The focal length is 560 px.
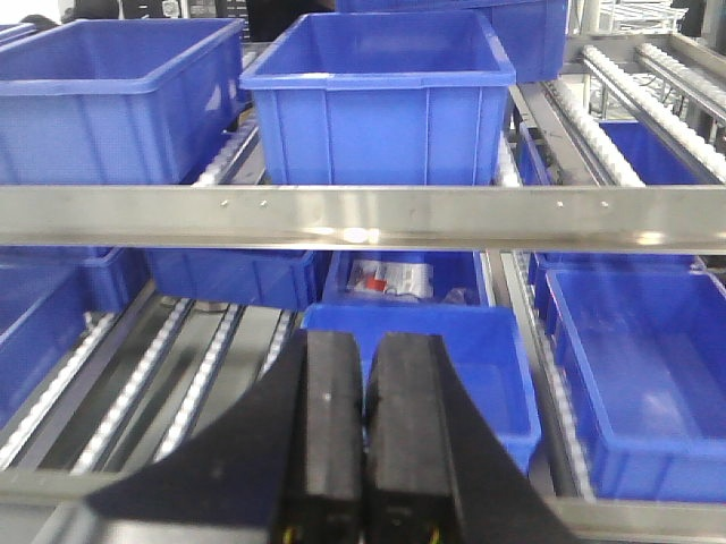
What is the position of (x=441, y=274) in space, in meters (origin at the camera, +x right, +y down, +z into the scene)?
(0.244, 0.073, 1.484)

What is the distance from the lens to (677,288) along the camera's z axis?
1.235 metres

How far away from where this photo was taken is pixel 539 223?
0.763m

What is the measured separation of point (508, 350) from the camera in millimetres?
1080

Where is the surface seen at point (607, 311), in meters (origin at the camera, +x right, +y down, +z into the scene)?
(0.582, 0.145, 1.273)

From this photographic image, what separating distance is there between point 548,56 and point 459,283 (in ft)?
1.918

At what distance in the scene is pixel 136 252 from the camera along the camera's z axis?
1.364 meters

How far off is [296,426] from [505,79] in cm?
67.8

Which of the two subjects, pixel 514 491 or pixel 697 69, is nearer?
pixel 514 491

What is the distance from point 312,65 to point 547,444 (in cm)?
85.7

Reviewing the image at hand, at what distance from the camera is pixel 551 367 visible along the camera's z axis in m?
1.137

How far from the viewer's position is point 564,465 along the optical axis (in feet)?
3.261

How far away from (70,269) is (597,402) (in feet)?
3.546

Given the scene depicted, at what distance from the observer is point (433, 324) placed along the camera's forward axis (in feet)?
3.759

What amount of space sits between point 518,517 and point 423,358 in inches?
1.58

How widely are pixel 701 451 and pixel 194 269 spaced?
3.445ft

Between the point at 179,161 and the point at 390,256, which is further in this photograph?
the point at 390,256

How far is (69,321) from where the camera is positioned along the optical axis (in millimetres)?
1250

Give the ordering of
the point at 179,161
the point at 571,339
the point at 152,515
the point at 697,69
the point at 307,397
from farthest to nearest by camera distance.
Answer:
the point at 697,69 > the point at 571,339 > the point at 179,161 > the point at 307,397 > the point at 152,515

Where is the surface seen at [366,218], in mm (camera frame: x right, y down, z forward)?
(24, -41, 784)

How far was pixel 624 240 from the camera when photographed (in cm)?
75.9

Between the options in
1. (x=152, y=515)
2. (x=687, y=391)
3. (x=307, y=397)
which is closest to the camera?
(x=152, y=515)
